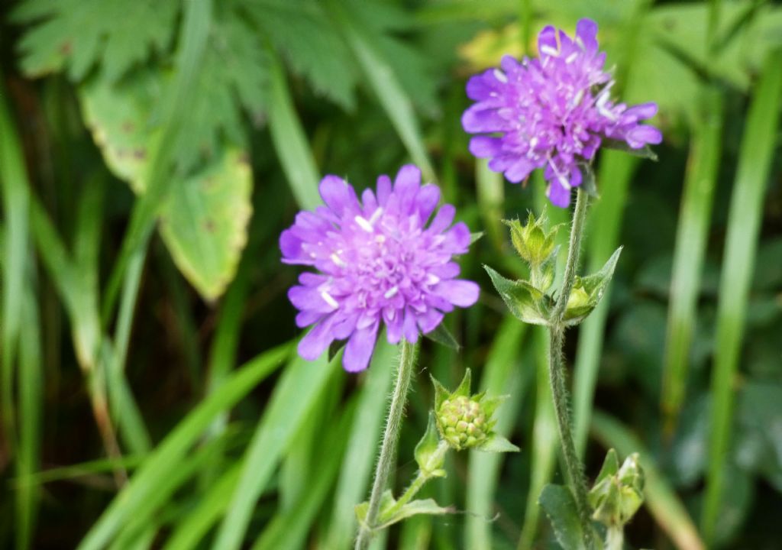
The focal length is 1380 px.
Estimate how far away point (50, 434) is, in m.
0.453
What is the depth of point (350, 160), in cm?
43.2
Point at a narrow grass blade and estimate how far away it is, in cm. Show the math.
Pixel: (691, 252)
Opposite edges: (668, 432), (712, 88)
Apparent span = √((712 − 668)² + (432 − 88)²) = 347 px
True span ≈ 9.3 cm
Depth = focal length × true span ÷ apparent span = 1380 × 9.3 ÷ 347 = 37.0 cm
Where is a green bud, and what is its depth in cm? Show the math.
Pixel: (467, 418)
Opposite edges: (431, 379), (499, 451)
Apparent span = √((499 − 431)² + (451 − 379)²) = 99 px
True span ≈ 1.5 cm
Depth = focal length × true span ÷ apparent span = 1380 × 1.5 ÷ 99 = 20.9 cm
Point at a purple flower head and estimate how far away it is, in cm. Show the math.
Pixel: (376, 265)
Opposite edges: (298, 344), (449, 204)
Apparent span = √((449 − 298)² + (344 − 204)²) = 206 px
True span ≈ 3.0 cm
Depth = focal length × true span ÷ apparent span = 1380 × 3.0 ÷ 206 = 20.1 cm
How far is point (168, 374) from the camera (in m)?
0.485
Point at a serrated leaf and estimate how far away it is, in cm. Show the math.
Pixel: (190, 198)
Opposite edges: (96, 79), (237, 265)
Apparent span = √((237 − 96)² + (265 − 79)²) = 233 px
True span ≈ 6.4 cm
Depth = focal length × true span ÷ apparent span = 1380 × 6.4 ÷ 233 = 37.9 cm
